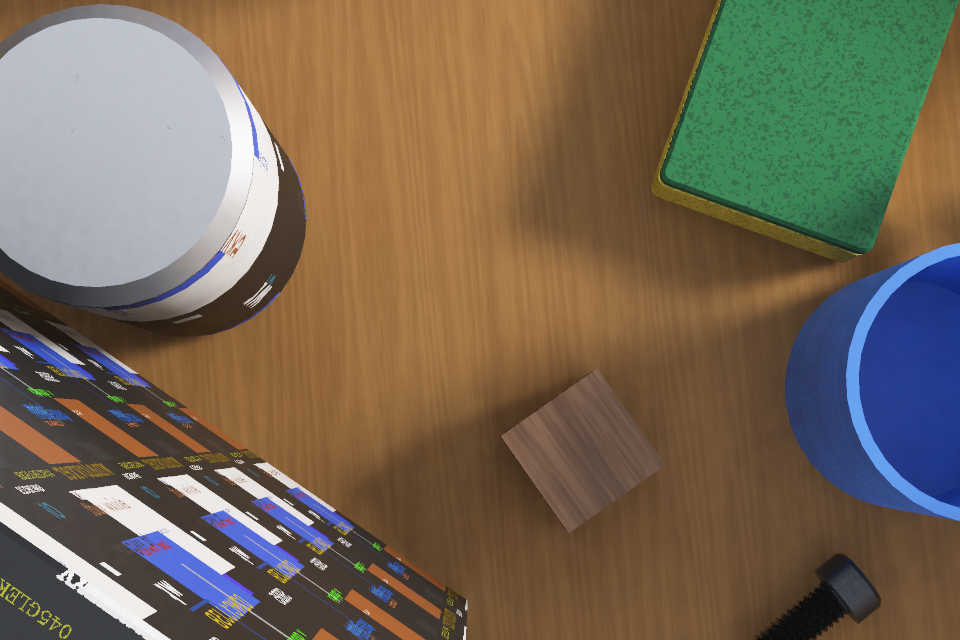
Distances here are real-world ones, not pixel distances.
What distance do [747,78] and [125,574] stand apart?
0.283 meters

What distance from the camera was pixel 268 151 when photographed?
395mm

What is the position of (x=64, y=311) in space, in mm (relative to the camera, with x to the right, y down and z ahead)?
(-118, -2, 482)

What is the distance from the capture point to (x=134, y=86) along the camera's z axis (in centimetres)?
36.3

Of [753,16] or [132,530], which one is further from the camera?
[753,16]

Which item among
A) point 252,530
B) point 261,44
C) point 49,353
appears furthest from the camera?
point 261,44

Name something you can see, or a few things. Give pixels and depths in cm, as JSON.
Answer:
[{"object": "can", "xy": [140, 175], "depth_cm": 36.2}]

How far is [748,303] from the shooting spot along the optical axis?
1.583ft

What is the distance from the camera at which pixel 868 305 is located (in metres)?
0.402

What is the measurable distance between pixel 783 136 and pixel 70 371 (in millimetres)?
198

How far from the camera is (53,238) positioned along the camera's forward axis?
36.1 cm

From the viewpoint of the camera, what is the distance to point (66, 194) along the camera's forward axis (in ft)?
1.185

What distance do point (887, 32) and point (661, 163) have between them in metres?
0.070

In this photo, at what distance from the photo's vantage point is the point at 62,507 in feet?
0.762

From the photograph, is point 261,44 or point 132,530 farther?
point 261,44

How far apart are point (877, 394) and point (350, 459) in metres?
0.149

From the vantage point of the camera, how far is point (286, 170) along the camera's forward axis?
1.430 ft

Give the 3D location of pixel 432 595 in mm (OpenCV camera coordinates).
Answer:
(-12, 70, 430)
